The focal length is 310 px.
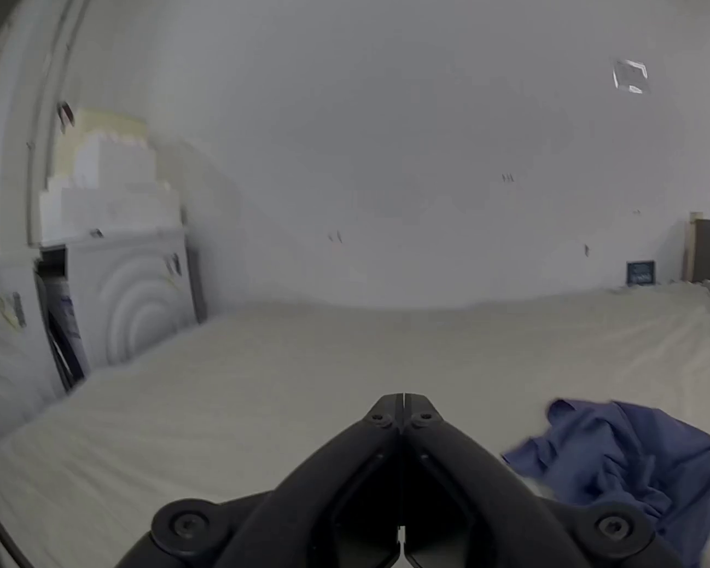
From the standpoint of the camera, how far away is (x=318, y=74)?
1.025m

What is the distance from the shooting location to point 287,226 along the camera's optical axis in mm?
1175

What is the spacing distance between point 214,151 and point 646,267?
1.952m

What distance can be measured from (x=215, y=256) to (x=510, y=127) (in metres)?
1.293

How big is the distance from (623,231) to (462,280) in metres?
0.740

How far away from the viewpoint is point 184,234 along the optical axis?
1123 millimetres

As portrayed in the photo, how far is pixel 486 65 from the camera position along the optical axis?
0.902m

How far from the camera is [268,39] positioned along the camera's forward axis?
102.4 cm

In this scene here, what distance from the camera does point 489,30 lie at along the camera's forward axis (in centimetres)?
85.9

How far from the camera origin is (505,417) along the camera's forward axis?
424 millimetres

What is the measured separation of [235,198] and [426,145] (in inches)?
30.88

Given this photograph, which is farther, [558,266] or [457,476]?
[558,266]

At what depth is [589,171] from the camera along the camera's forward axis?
0.913m

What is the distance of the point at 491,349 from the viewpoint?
66.4cm

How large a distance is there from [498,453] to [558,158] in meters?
1.078

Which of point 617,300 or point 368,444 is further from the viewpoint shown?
point 617,300

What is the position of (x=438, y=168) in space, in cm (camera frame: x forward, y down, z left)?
(102.7, -41.2, -29.1)

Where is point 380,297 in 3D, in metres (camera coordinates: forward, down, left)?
(1.165, 0.053, -0.095)

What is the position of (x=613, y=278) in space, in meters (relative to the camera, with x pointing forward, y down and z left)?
(0.980, -0.005, -1.060)

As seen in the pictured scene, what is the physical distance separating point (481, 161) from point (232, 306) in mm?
1159

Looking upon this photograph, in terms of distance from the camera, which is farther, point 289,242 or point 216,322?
point 289,242
